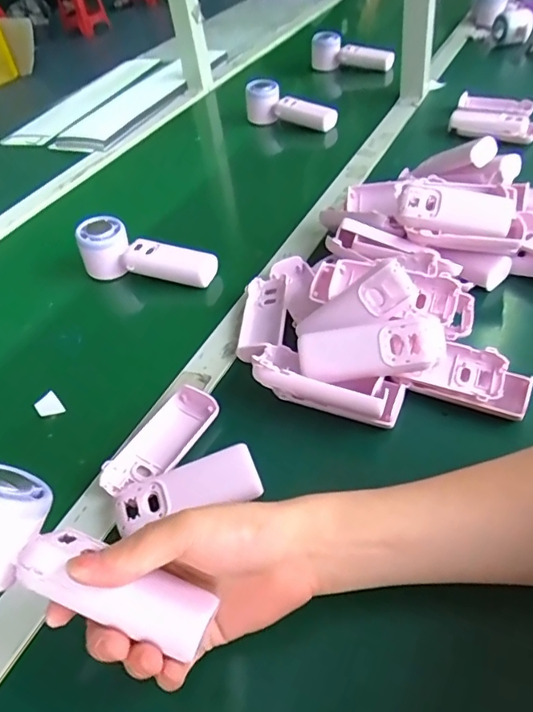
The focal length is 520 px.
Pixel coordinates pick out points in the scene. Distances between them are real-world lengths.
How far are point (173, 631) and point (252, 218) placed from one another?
1.59m

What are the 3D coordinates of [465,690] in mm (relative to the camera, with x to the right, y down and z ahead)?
(132, 221, 343)

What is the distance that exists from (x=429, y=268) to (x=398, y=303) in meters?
0.08

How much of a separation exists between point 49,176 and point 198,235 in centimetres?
47.9

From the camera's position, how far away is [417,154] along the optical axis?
766mm

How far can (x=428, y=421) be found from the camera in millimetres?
419

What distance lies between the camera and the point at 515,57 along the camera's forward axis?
99.2cm

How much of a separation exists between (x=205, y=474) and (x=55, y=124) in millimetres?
1364

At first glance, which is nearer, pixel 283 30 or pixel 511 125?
pixel 511 125

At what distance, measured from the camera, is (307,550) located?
0.29 m

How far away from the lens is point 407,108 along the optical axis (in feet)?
2.81

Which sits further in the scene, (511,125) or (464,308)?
(511,125)

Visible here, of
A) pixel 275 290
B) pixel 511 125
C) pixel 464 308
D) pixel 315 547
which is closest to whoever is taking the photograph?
pixel 315 547

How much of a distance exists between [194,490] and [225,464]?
0.03 metres

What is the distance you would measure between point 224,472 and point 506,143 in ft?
2.02

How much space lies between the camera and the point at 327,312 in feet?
1.46

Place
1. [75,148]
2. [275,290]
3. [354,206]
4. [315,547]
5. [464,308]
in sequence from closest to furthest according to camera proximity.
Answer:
[315,547] < [464,308] < [275,290] < [354,206] < [75,148]

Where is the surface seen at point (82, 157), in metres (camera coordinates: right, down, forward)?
(-0.321, -0.345, 0.907)

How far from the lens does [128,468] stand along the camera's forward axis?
1.347 ft

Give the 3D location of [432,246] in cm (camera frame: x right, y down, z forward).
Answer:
(16.2, -10.7, 50.8)

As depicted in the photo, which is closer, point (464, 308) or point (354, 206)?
point (464, 308)

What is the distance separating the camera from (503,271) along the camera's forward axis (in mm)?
522

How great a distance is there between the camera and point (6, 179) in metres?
0.89
